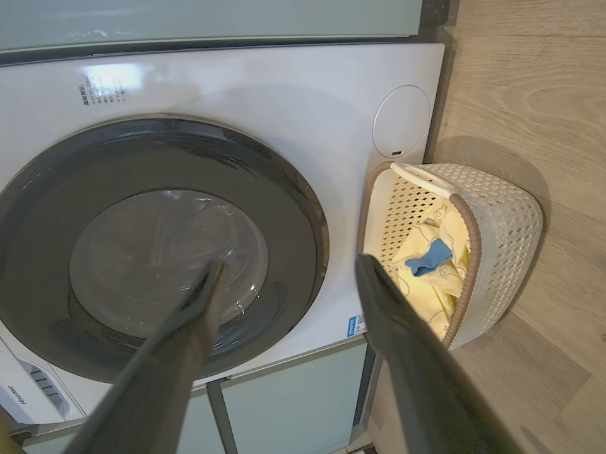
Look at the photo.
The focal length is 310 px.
Measured in 3D, the distance from the spot at x=445, y=262 to the door at x=154, y=246 is 43.4 centimeters.
Judging by eye, the door at x=154, y=246 is 45.6 centimeters from the camera.
The spot at x=101, y=40 has a depth from the camera of 31.3 centimeters.
The camera sees the spot at x=445, y=262 at a depth of 46.5 centimeters.
distance from the spot at x=372, y=175 to the spot at x=560, y=292 is roughly 29.6 centimeters
In camera coordinates, the spot at x=59, y=439 has a depth of 55.9 centimeters.
